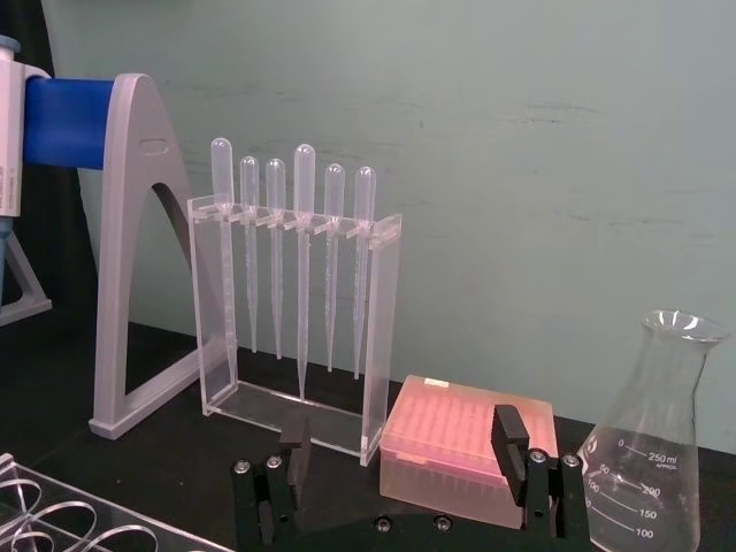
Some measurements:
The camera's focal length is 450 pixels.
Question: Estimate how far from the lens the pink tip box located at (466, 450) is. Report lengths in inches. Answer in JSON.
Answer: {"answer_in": 11}

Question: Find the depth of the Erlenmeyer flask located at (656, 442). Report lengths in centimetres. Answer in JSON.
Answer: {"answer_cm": 26}

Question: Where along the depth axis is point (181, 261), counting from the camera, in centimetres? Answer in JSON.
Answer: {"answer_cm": 88}

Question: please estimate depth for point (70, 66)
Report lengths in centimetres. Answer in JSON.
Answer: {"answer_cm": 82}

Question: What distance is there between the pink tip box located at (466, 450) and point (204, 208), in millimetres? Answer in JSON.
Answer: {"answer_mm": 252}

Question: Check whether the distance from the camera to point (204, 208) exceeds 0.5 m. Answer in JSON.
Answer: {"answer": false}

